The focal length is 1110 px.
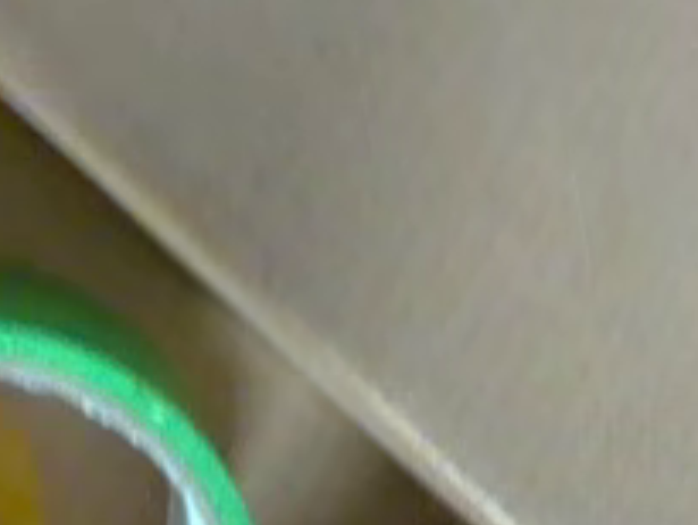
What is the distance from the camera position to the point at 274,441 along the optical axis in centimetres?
20.7

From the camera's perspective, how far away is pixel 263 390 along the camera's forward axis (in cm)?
20.4

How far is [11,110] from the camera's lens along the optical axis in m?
0.18

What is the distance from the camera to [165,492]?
0.657 ft
